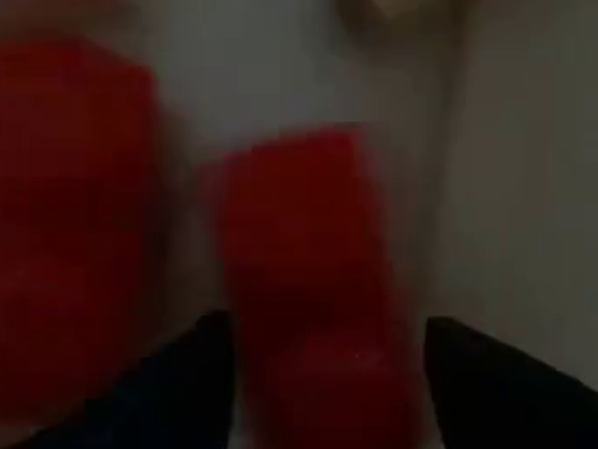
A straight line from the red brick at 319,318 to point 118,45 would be 7cm long.
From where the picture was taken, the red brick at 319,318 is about 9cm away.
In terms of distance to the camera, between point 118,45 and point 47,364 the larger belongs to point 118,45.
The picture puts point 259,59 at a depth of 11cm.
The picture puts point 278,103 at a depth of 11cm.
